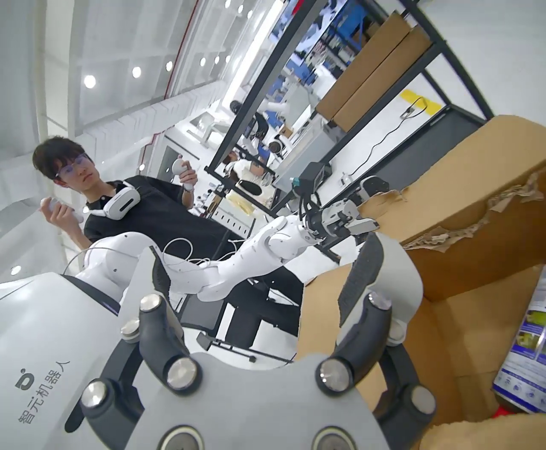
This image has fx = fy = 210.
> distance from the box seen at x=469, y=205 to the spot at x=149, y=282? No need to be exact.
My estimate is 303 millimeters.
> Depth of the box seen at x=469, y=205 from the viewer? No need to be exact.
That's 210 millimeters.
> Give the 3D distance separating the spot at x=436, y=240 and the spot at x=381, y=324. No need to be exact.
Around 250 millimeters.
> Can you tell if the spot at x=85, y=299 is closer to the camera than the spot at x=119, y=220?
yes
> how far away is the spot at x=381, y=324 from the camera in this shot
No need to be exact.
Its depth is about 65 millimeters.
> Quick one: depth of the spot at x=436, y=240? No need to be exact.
It's 245 millimeters away.
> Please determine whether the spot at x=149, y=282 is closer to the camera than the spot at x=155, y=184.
yes
